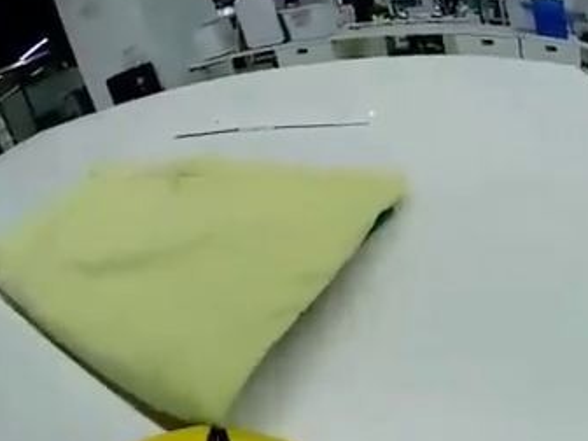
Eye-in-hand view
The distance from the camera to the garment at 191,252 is 0.21 metres.
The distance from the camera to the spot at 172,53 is 2.65 metres.
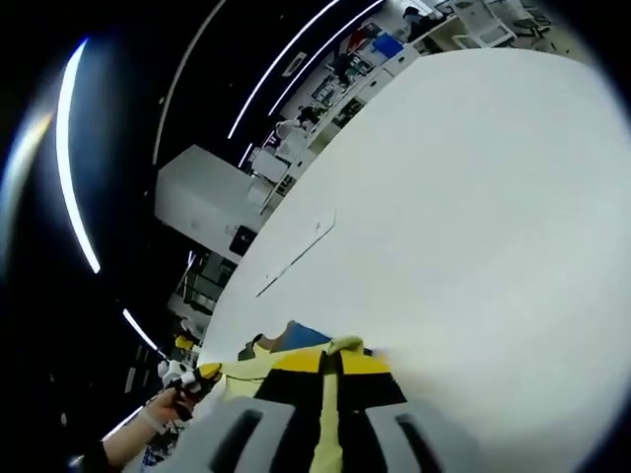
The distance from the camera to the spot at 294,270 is 0.35 metres.
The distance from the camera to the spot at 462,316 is 0.09 metres.
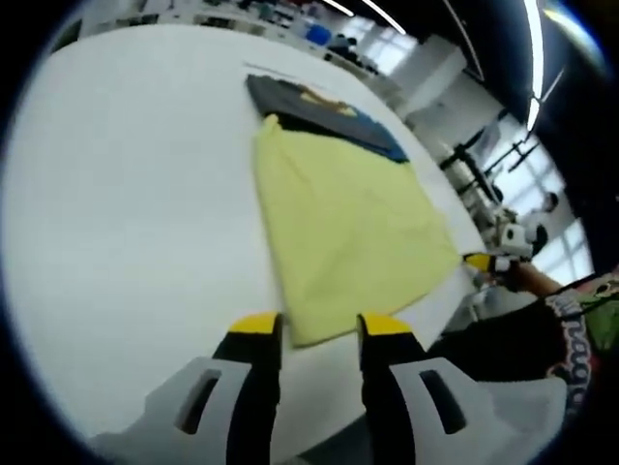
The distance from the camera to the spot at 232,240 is 0.13 metres.
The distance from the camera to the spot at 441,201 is 0.45 metres.
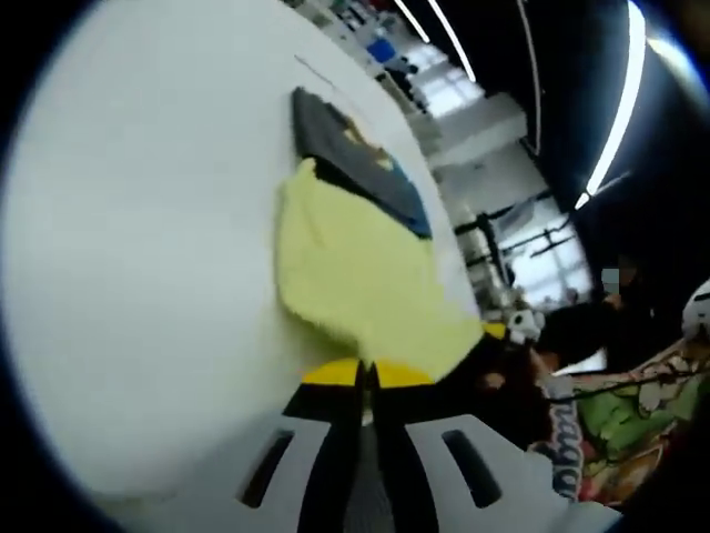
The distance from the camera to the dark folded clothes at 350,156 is 0.30 metres.
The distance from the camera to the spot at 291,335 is 0.15 metres.
